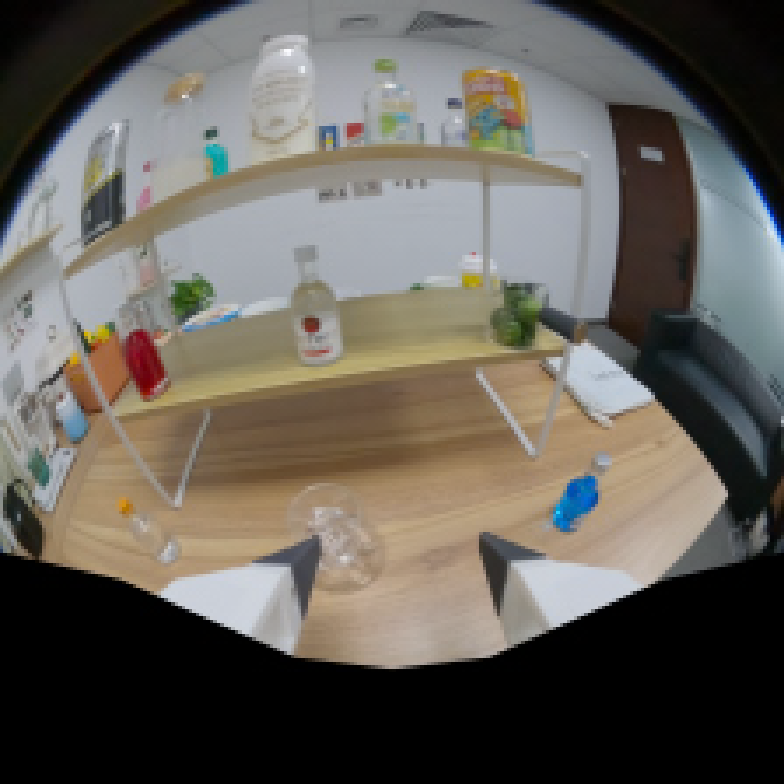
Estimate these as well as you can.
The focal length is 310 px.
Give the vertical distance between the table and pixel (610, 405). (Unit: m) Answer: It's 0.017 meters up.
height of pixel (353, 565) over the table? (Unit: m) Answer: Its height is 0.043 meters.
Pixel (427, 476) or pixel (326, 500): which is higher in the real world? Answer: Pixel (326, 500) is higher.
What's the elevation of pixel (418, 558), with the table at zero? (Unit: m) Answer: It's 0.000 meters up.
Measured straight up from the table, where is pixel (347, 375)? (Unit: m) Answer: It's 0.160 meters up.
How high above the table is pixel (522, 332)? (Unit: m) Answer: Its height is 0.179 meters.
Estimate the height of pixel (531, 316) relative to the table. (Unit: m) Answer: Its height is 0.195 meters.
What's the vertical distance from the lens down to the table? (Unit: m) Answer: The camera is at 0.290 meters.
